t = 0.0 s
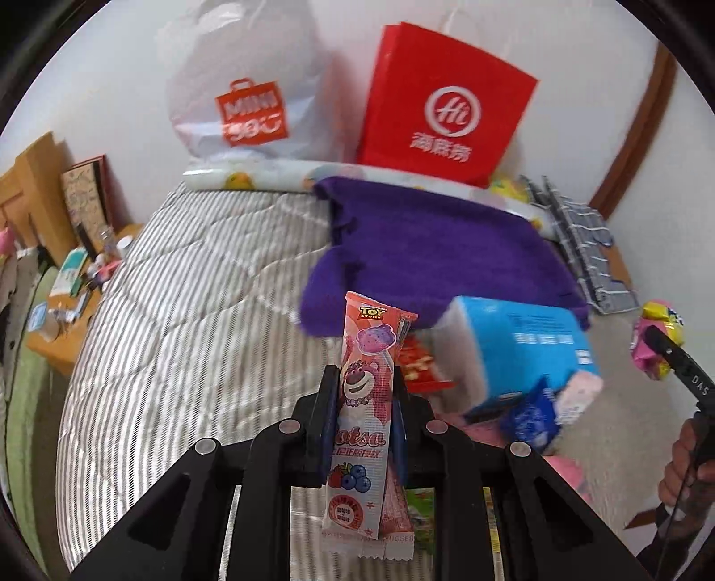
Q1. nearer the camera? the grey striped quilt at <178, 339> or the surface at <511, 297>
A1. The grey striped quilt at <178, 339>, it seems.

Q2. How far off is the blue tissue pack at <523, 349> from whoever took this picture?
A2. Roughly 17.9 centimetres from the viewpoint.

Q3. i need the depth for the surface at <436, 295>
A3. It's 27.5 centimetres away.

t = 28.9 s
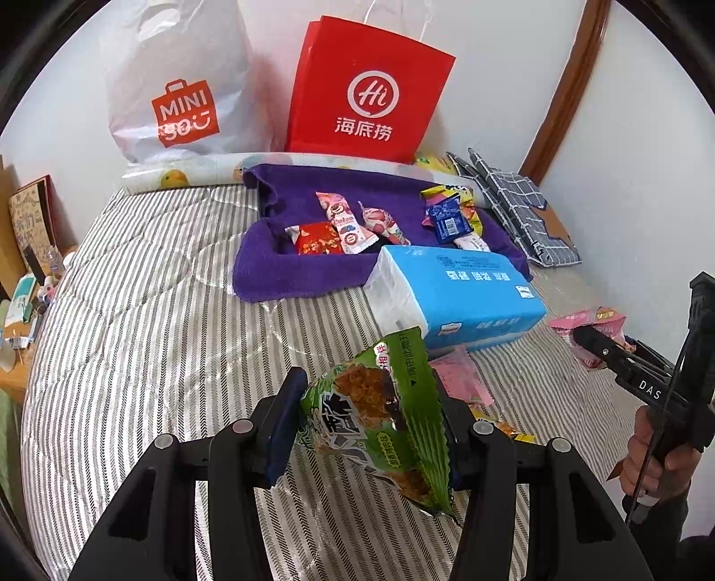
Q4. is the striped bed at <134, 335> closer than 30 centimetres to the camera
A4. Yes.

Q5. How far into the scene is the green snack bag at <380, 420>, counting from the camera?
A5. It's 7.7 centimetres away.

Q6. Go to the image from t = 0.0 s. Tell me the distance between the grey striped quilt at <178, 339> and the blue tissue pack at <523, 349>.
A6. It's about 27.3 centimetres.

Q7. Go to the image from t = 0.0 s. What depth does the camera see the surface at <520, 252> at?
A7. Depth: 37.1 centimetres.

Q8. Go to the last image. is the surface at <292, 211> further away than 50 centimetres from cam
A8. No.

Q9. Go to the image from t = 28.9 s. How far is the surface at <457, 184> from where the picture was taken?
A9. Approximately 46.4 centimetres.

